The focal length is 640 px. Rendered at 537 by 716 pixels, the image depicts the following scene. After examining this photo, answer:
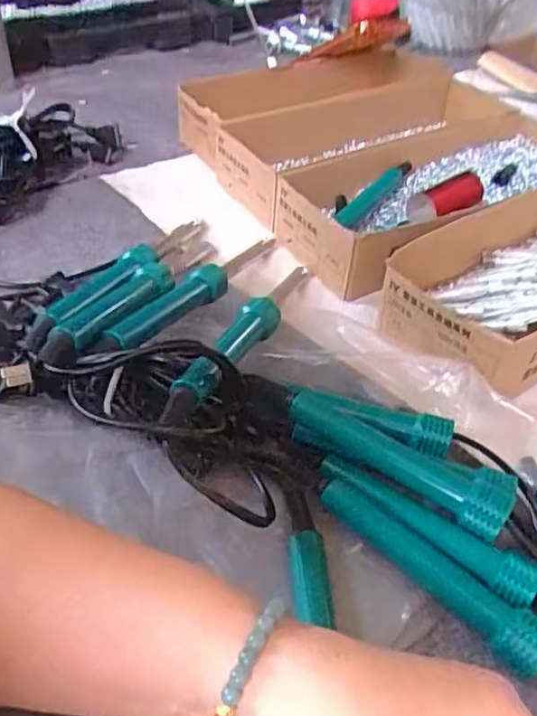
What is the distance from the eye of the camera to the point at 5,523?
0.24 meters

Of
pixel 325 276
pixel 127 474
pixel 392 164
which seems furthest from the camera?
pixel 392 164

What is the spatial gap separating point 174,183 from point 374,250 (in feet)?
0.83

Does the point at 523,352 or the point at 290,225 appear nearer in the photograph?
the point at 523,352

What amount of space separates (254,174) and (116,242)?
5.11 inches

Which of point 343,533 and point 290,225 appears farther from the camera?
point 290,225

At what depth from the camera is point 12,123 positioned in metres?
0.55

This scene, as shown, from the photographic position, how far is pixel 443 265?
46.4cm

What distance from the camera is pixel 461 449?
1.147ft

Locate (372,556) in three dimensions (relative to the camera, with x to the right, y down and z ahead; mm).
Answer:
(51, 97, 311)

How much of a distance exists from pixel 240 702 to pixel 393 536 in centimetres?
14.3

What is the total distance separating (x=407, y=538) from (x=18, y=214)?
1.399 feet

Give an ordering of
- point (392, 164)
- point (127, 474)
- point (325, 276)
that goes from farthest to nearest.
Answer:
1. point (392, 164)
2. point (325, 276)
3. point (127, 474)

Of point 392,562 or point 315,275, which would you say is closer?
point 392,562

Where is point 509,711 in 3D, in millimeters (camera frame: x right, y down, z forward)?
(73, 107, 193)

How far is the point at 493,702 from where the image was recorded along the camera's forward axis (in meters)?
0.19

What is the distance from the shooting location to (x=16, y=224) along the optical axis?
0.54m

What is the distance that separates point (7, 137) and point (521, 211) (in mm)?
427

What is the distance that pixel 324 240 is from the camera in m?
0.47

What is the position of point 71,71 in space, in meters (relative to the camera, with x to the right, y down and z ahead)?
(-0.241, -0.351, 0.782)

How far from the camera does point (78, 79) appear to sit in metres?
0.78

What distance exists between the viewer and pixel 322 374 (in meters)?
0.38

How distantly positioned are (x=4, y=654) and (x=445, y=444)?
0.23 metres
